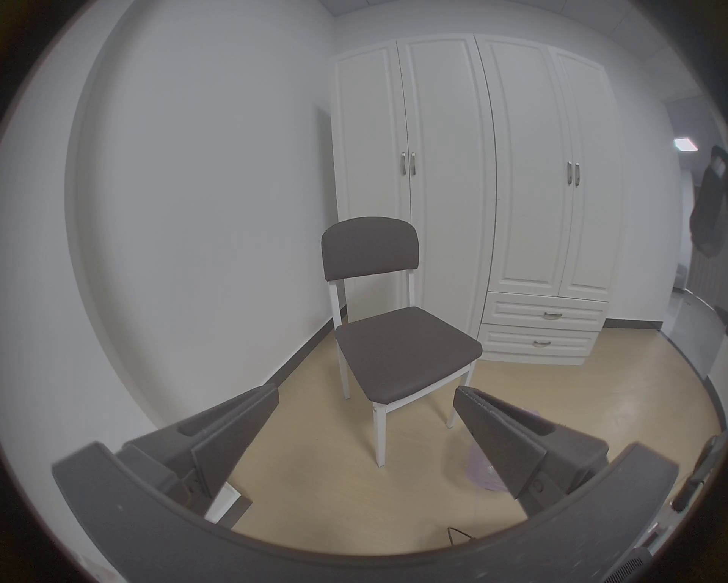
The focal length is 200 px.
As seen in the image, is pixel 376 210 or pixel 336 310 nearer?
pixel 336 310

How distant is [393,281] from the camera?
3.466 ft

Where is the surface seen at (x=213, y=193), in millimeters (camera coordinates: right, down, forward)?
(-553, -367, 569)

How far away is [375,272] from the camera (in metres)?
0.720

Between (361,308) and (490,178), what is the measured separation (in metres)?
0.965

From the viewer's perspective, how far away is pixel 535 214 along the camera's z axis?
2.219ft

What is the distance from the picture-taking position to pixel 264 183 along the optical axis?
0.783 m

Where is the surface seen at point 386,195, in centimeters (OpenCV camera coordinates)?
(11.6, -47.9, 90.3)

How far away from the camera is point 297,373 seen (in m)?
1.069

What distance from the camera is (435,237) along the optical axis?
89.8 cm

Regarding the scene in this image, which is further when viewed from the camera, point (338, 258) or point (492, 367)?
point (492, 367)

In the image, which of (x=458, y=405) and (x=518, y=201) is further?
(x=518, y=201)

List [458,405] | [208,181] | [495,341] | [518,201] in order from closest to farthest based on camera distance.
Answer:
[458,405] < [208,181] < [518,201] < [495,341]

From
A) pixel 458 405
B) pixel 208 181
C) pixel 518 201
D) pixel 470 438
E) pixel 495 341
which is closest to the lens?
pixel 458 405

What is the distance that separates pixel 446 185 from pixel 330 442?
1.220m

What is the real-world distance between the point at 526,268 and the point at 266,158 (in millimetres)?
1350

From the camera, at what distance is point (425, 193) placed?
836mm

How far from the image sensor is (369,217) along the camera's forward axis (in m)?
0.676

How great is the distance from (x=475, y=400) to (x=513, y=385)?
114.8 centimetres

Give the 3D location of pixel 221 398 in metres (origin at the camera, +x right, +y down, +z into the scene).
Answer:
(-0.590, 0.441, 0.645)

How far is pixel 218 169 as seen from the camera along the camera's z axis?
56.4 centimetres

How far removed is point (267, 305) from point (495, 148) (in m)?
1.285

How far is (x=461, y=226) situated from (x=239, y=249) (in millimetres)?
983
